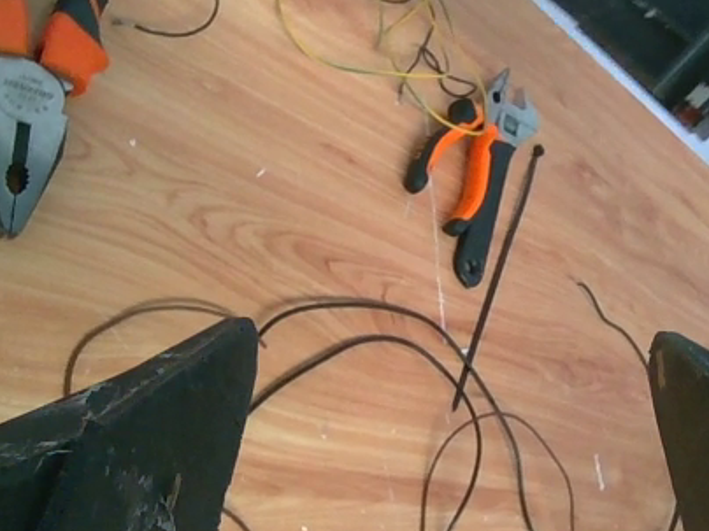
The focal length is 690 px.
From the hand's current position, the pliers seen at [18, 127] is to the left.
The gripper's remaining advance to be level with the pliers seen at [18, 127] is 11.0 cm.
